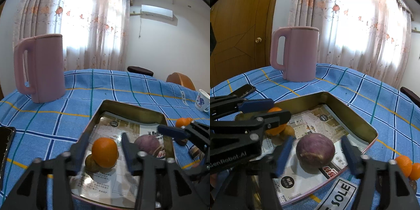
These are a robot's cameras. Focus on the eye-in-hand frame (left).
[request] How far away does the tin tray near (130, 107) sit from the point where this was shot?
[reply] 22.0 centimeters
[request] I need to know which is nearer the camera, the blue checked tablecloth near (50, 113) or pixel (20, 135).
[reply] Pixel (20, 135)
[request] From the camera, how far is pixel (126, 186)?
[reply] 10.6 centimeters
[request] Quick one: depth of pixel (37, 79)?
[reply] 23.5 centimeters
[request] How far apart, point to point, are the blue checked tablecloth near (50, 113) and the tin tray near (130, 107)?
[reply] 20.4 centimeters
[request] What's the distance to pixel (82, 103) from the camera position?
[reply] 28.8 centimeters
